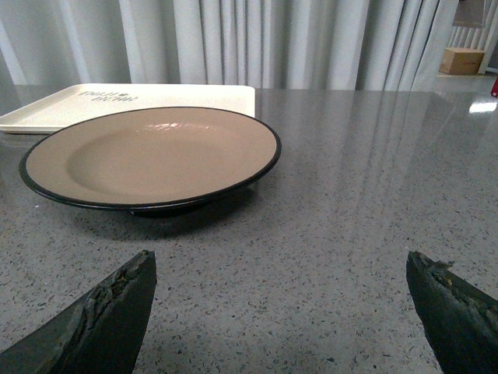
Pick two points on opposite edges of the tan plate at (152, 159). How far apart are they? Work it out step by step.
True span ~ 20.8 cm
Edges: (20, 171), (280, 147)
Span in pixels = sqrt((280 - 20)**2 + (171 - 147)**2) = 261 px
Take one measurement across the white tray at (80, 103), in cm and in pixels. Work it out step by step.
True span ~ 41.6 cm
Edges: (9, 113), (255, 93)
Span in pixels = sqrt((255 - 9)**2 + (113 - 93)**2) = 247 px
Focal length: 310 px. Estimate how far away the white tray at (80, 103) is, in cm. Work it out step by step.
Distance = focal length * true span / span in pixels = 310 * 41.6 / 247 = 52.2 cm
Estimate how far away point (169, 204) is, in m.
0.20
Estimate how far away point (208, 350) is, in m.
0.16
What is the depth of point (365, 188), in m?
0.32
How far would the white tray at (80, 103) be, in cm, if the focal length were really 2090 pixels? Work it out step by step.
Distance = focal length * true span / span in pixels = 2090 * 41.6 / 247 = 352.0 cm
